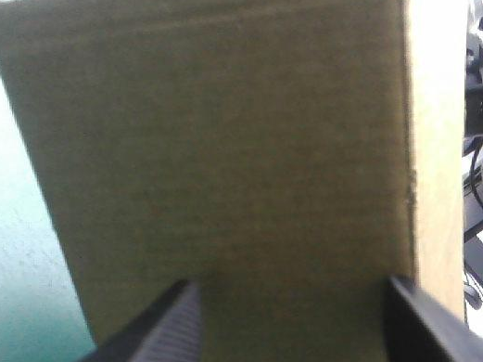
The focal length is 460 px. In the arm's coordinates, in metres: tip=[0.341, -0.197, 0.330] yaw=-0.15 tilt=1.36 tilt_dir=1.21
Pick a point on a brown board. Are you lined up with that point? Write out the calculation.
Brown board: pixel (226, 130)
Spot straight below the gripper: (289, 314)
Error right in the picture ≈ -0.040 m
Error up in the picture ≈ 0.020 m
Picture right, in the arm's axes = (cos(yaw), sin(yaw)) = (cos(-0.15), sin(-0.15)) = (0.989, -0.149)
Picture up, in the arm's axes = (-sin(yaw), cos(yaw)) = (0.149, 0.989)
Move = error right × picture right + error up × picture up = -0.040 × (0.989, -0.149) + 0.020 × (0.149, 0.989) = (-0.037, 0.026) m
New position = tip + move = (0.341, -0.197) + (-0.037, 0.026) = (0.304, -0.171) m
Distance to move = √((-0.037)² + 0.026²) = 0.045 m
Lined up (within 0.02 m)? 0.045 ≥ 0.02, so no
